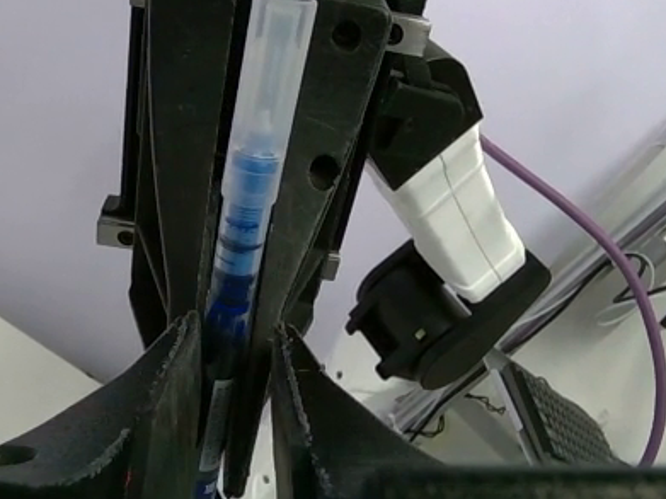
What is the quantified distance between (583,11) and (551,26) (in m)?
0.04

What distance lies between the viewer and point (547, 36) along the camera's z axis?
0.82 metres

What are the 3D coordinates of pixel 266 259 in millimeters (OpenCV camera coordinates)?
(-16, 2, 162)

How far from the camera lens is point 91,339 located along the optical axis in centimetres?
83.9

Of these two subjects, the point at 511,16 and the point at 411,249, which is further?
the point at 511,16

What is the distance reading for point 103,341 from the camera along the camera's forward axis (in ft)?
2.77

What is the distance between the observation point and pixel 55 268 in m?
0.80

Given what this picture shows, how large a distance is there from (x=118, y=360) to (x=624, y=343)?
2.549 feet

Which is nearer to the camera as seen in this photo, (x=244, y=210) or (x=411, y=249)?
(x=244, y=210)

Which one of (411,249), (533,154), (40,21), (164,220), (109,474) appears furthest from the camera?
(533,154)

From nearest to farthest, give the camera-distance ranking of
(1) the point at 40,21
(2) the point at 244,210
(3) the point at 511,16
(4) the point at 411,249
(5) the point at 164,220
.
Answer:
(2) the point at 244,210 < (5) the point at 164,220 < (4) the point at 411,249 < (1) the point at 40,21 < (3) the point at 511,16

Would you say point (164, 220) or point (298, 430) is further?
point (164, 220)

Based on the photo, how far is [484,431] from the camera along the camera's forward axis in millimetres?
977

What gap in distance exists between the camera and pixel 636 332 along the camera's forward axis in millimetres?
1091

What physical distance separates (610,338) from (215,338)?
105.0 cm

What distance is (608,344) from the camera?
109.1cm

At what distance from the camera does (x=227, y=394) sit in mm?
152

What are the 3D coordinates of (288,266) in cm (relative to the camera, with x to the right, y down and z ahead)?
(-1.1, 0.4, 16.3)

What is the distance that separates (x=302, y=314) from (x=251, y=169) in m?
0.09

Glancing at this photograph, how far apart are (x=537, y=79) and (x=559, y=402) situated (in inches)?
16.87

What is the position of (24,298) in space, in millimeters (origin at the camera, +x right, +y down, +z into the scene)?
(-388, 62, 802)

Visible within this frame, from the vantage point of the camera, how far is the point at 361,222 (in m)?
0.86

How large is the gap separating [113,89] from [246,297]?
0.65m
